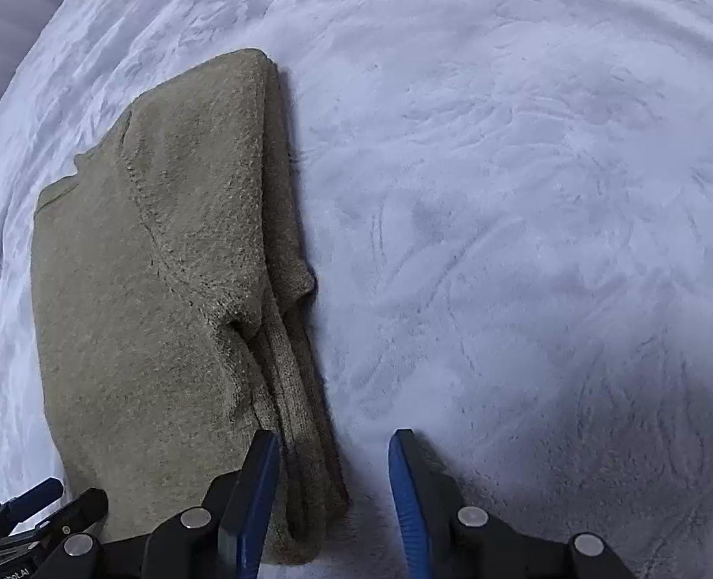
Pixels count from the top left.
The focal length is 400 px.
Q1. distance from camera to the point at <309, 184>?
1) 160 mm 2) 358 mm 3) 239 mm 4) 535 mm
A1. 1

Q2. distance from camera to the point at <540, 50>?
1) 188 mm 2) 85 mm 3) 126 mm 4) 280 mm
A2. 3

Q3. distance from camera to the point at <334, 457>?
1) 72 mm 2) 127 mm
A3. 2

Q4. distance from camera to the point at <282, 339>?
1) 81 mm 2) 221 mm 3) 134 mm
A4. 3

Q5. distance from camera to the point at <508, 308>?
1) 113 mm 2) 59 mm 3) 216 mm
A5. 1

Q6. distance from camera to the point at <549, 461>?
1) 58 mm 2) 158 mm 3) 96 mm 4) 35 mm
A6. 3

